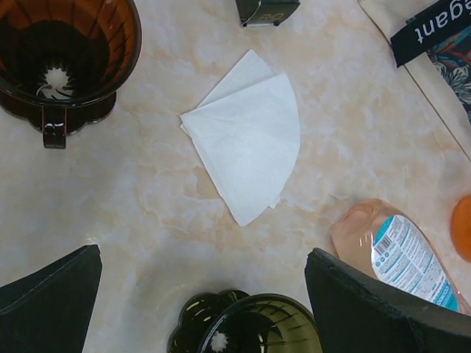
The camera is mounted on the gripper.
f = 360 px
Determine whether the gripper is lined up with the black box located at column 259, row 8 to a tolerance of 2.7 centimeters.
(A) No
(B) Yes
(A) No
